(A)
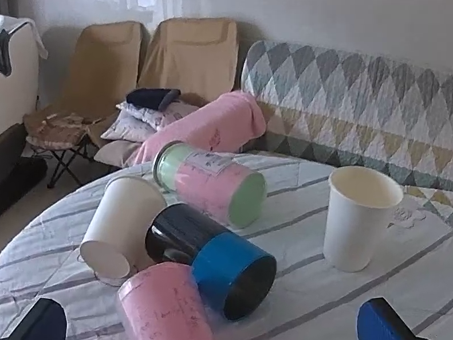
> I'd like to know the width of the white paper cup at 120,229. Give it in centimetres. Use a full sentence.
The breadth of the white paper cup at 120,229 is about 5.4 centimeters.
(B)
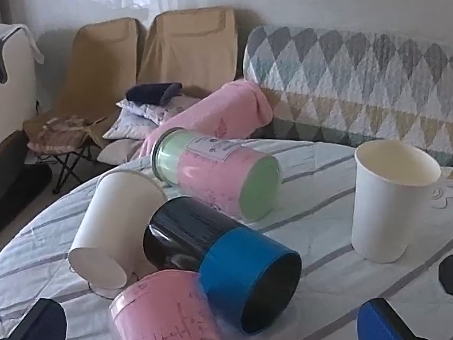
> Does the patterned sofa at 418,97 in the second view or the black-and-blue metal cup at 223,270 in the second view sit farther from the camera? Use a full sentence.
Measured from the camera, the farther of the patterned sofa at 418,97 in the second view and the black-and-blue metal cup at 223,270 in the second view is the patterned sofa.
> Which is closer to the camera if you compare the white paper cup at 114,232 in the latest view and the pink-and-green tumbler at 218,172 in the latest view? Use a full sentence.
Between the white paper cup at 114,232 in the latest view and the pink-and-green tumbler at 218,172 in the latest view, the one more in the foreground is the white paper cup.
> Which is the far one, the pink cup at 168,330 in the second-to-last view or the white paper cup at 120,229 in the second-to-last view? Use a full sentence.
Of the pink cup at 168,330 in the second-to-last view and the white paper cup at 120,229 in the second-to-last view, the one farther from the camera is the white paper cup.
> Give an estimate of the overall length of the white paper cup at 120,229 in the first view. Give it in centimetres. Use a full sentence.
The overall length of the white paper cup at 120,229 in the first view works out to 10.9 centimeters.
